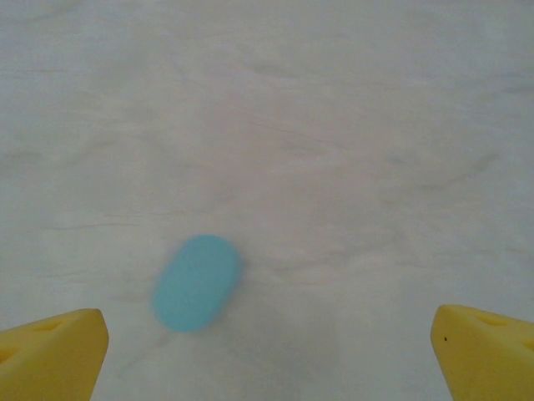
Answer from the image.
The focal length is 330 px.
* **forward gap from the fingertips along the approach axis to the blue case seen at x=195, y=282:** 8 cm.
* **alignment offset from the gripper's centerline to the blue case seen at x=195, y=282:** 4 cm to the left and 5 cm down.
